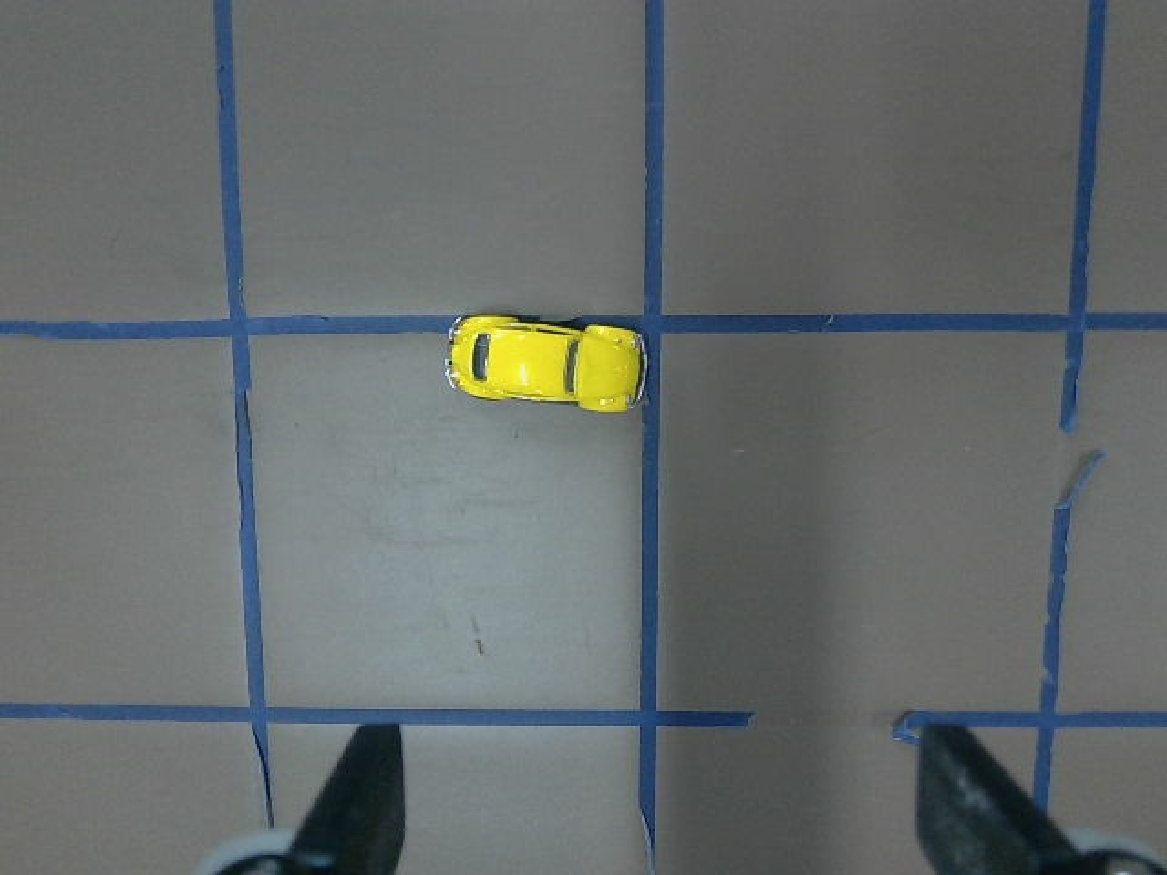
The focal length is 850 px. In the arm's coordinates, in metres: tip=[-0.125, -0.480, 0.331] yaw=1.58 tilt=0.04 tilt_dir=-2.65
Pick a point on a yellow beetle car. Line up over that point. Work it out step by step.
Yellow beetle car: pixel (504, 356)
Spot straight below the gripper: (624, 490)
Offset right in the picture ≈ -0.064 m
Offset up in the picture ≈ 0.080 m
Picture right, in the arm's axes = (cos(yaw), sin(yaw)) = (cos(1.58), sin(1.58)) = (-0.009, 1.000)
Picture up, in the arm's axes = (-sin(yaw), cos(yaw)) = (-1.000, -0.009)
Move = offset right · picture right + offset up · picture up = -0.064 · (-0.009, 1.000) + 0.080 · (-1.000, -0.009) = (-0.079, -0.065) m
Target = tip + move = (-0.125, -0.480) + (-0.079, -0.065) = (-0.204, -0.545) m
Length of the move = √((-0.079)² + (-0.065)²) = 0.102 m
Lined up before the move (within 0.02 m)? 0.102 ≥ 0.02, so no
